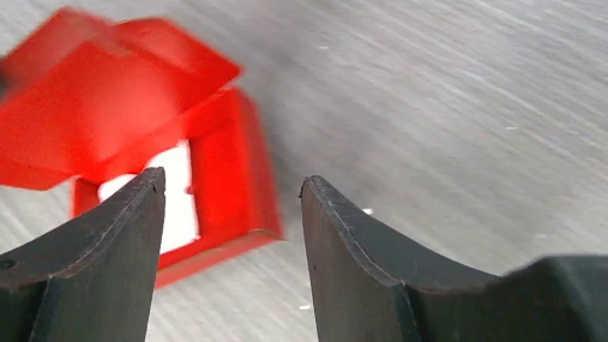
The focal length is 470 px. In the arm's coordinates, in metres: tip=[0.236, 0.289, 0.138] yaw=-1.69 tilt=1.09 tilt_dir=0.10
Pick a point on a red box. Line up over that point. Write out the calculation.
Red box: pixel (107, 95)
Where the gripper would land: (316, 193)
Offset right in the picture ≈ -0.077 m
Offset up in the picture ≈ 0.042 m
Picture right, in the arm's axes = (cos(yaw), sin(yaw)) = (cos(-1.69), sin(-1.69)) = (-0.119, -0.993)
Picture up, in the arm's axes = (-sin(yaw), cos(yaw)) = (0.993, -0.119)
Move = offset right * picture right + offset up * picture up = -0.077 * (-0.119, -0.993) + 0.042 * (0.993, -0.119) = (0.051, 0.071) m
New position = tip + move = (0.236, 0.289) + (0.051, 0.071) = (0.287, 0.360) m
Length of the move = sqrt(0.051^2 + 0.071^2) = 0.087 m
Lined up to begin with (within 0.02 m)? 0.087 >= 0.02, so no
